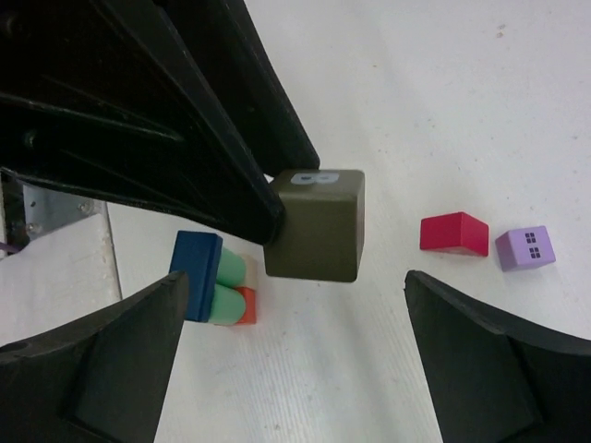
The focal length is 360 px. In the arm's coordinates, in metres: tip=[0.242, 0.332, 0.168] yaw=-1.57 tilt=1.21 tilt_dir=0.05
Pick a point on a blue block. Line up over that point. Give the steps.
Blue block: pixel (198, 249)
Where the gripper would land: (299, 270)
Offset right in the image ≈ -0.080 m
Offset up in the image ≈ 0.033 m
Image right, in the arm's axes = (cos(yaw), sin(yaw)) = (cos(-1.57), sin(-1.57)) = (0.001, -1.000)
Image up, in the arm's axes = (-sin(yaw), cos(yaw)) = (1.000, 0.001)
Move = offset right * image right + offset up * image up = -0.080 * (0.001, -1.000) + 0.033 * (1.000, 0.001) = (0.033, 0.080) m
New position = tip + move = (0.242, 0.332) + (0.033, 0.080) = (0.275, 0.412) m
Distance to move = sqrt(0.033^2 + 0.080^2) = 0.087 m
Lined up already (within 0.02 m)? 0.087 >= 0.02, so no
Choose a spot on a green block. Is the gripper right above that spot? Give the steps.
Green block: pixel (228, 305)
Where the gripper would land: (299, 270)
Offset right in the image ≈ -0.070 m
Offset up in the image ≈ 0.001 m
Image right, in the arm's axes = (cos(yaw), sin(yaw)) = (cos(-1.57), sin(-1.57)) = (0.001, -1.000)
Image up, in the arm's axes = (-sin(yaw), cos(yaw)) = (1.000, 0.001)
Move = offset right * image right + offset up * image up = -0.070 * (0.001, -1.000) + 0.001 * (1.000, 0.001) = (0.001, 0.070) m
New position = tip + move = (0.242, 0.332) + (0.001, 0.070) = (0.243, 0.402) m
Distance to move = sqrt(0.001^2 + 0.070^2) = 0.070 m
Lined up (within 0.02 m)? 0.070 >= 0.02, so no
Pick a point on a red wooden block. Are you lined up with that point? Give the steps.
Red wooden block: pixel (456, 233)
Where the gripper would land: (299, 270)
Offset right in the image ≈ 0.106 m
Offset up in the image ≈ 0.060 m
Image right, in the arm's axes = (cos(yaw), sin(yaw)) = (cos(-1.57), sin(-1.57)) = (0.001, -1.000)
Image up, in the arm's axes = (-sin(yaw), cos(yaw)) = (1.000, 0.001)
Move = offset right * image right + offset up * image up = 0.106 * (0.001, -1.000) + 0.060 * (1.000, 0.001) = (0.060, -0.106) m
New position = tip + move = (0.242, 0.332) + (0.060, -0.106) = (0.302, 0.226) m
Distance to move = sqrt(0.060^2 + (-0.106)^2) = 0.122 m
Lined up (within 0.02 m)? 0.122 >= 0.02, so no
